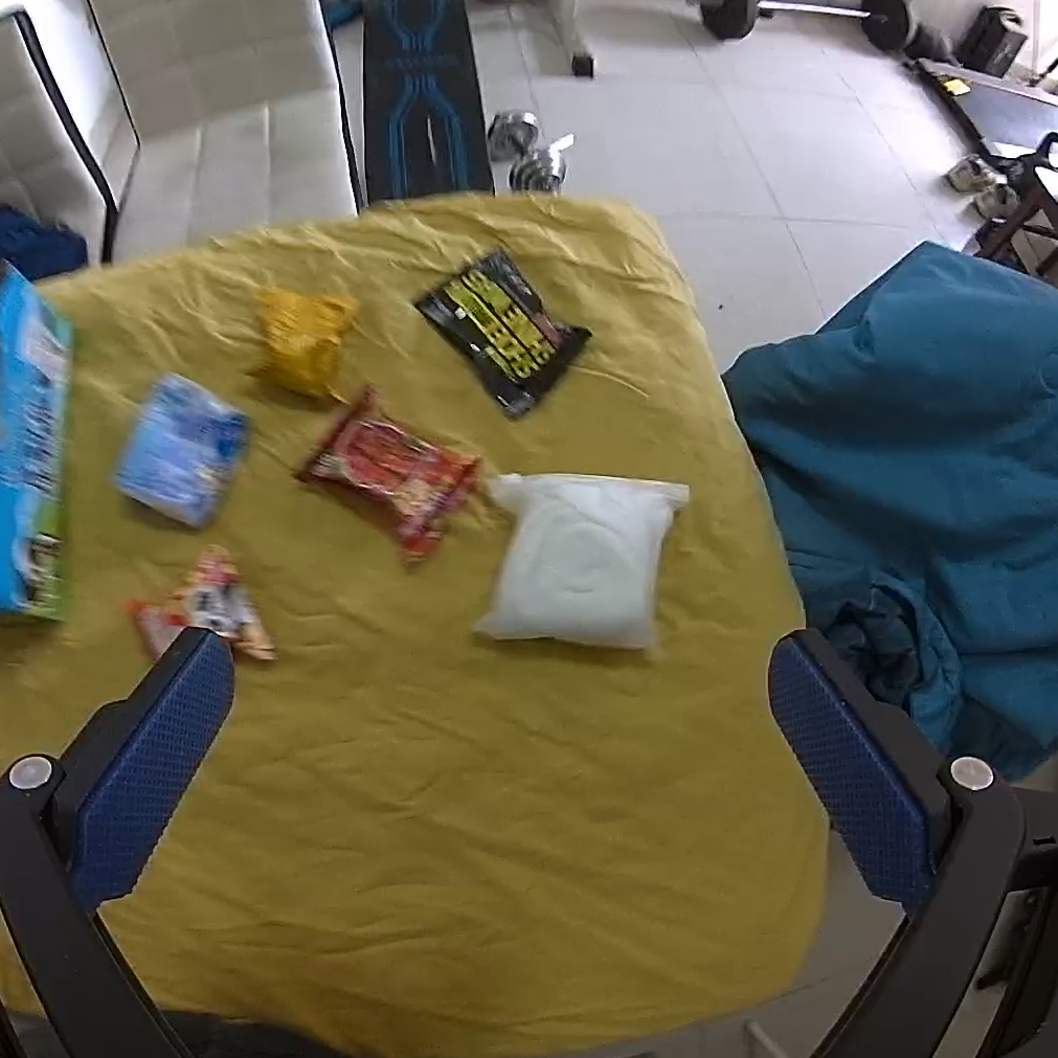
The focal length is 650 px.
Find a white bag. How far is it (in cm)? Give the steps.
Position in the image: (579, 566)
Edges: (574, 644), (590, 475)
Apparent size = √((590 - 574)² + (644 - 475)²) = 170 px
Real size ≈ 10.0 cm
Depth = focal length · real size / apparent size = 650 · 10.0 / 170 = 38.2 cm
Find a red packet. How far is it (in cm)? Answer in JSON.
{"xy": [390, 477], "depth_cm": 40.6}
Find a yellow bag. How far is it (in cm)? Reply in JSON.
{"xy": [301, 341], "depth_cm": 43.4}
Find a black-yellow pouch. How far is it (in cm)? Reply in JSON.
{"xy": [505, 331], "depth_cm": 44.3}
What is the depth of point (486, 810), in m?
0.335
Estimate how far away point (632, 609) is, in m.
0.350
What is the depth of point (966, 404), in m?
0.422
